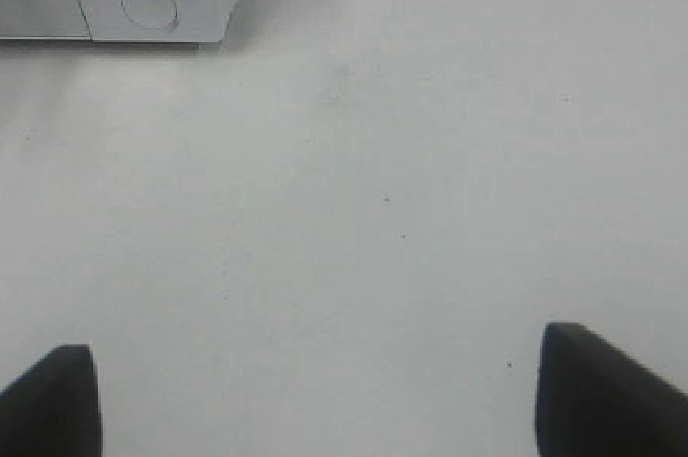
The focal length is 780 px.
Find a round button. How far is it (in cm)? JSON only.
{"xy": [151, 8], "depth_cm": 51.1}
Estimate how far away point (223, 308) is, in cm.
41.5
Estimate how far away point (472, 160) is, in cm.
47.3
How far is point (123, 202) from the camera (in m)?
0.464
